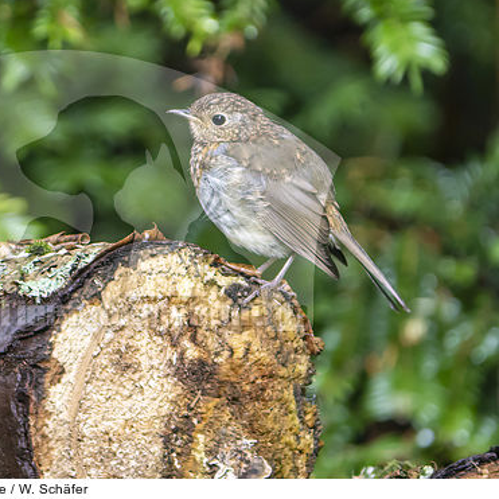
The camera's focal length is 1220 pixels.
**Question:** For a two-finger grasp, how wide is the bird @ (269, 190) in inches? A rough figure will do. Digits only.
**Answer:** 2

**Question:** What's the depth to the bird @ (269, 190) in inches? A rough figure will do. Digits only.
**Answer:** 20

